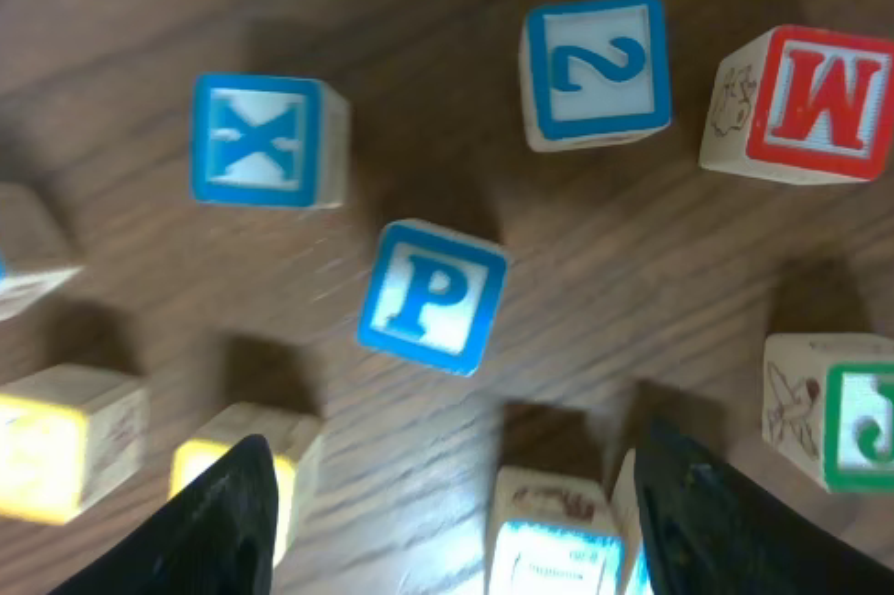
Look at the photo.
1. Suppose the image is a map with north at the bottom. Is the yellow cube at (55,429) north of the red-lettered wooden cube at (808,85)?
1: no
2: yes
2
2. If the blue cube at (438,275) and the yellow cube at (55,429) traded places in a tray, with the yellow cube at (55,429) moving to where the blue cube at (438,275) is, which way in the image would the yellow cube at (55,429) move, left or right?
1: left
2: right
2
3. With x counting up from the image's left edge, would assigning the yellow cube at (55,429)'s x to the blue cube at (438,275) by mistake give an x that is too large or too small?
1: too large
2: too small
2
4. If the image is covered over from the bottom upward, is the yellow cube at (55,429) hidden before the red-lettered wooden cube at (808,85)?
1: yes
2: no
1
